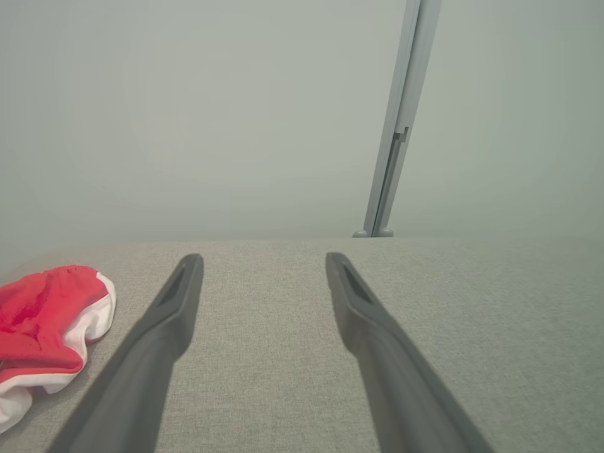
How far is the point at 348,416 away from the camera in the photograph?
0.794 feet

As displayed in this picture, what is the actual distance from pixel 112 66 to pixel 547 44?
3.047ft

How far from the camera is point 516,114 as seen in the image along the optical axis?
2.558 ft

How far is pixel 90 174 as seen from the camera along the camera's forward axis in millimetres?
631

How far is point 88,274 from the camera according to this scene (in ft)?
1.06

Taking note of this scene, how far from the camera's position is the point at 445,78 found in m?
0.71

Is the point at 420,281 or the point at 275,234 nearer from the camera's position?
the point at 420,281

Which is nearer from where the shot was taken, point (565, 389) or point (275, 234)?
point (565, 389)

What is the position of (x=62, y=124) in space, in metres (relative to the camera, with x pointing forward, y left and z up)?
(0.574, 0.487, 0.209)

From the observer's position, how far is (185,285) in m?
0.09

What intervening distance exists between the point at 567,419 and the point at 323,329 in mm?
203

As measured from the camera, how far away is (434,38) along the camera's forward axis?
0.67 meters

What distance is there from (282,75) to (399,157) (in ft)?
1.13

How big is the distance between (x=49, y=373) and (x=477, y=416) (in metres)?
0.33

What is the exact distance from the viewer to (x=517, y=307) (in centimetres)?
37.7

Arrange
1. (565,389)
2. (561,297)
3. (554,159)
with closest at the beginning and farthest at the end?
(565,389) < (561,297) < (554,159)

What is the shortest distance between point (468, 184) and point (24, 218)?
1.09 m

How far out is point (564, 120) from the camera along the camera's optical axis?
806mm

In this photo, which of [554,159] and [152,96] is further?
[554,159]

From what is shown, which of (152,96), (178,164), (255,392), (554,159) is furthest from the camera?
(554,159)

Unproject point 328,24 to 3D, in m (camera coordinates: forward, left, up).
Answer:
(0.607, -0.053, 0.398)

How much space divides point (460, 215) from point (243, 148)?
617 mm

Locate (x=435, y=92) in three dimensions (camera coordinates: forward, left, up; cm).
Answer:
(72.5, -30.0, 30.4)
